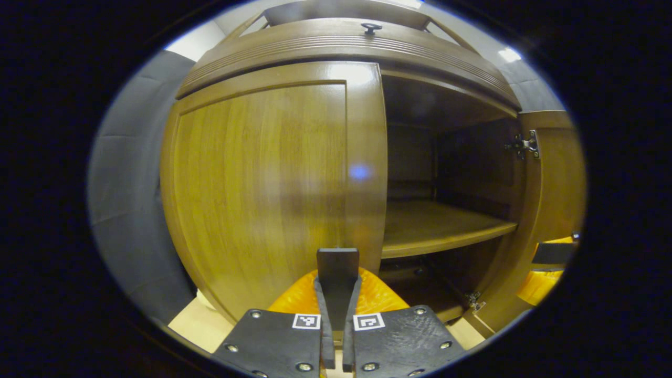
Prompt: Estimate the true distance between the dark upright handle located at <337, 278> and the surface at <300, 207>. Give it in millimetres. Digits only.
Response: 69

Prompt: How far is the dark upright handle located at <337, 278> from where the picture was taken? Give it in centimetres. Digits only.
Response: 10.7

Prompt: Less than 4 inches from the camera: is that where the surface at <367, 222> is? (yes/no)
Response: no

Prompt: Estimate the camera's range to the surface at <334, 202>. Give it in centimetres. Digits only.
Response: 12.8

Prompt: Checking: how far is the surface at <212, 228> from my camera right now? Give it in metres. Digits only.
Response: 0.135

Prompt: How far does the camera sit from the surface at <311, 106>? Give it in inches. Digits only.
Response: 4.6

